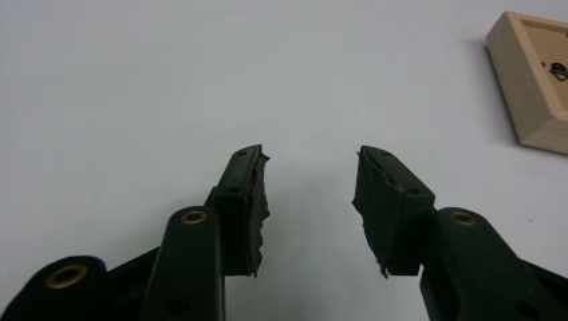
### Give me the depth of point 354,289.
131 mm or so.

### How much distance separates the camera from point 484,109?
That's 207 mm.

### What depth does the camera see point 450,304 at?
It's roughly 63 mm from the lens.

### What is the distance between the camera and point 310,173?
I'd say 163 mm.

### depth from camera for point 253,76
202 mm from the camera.

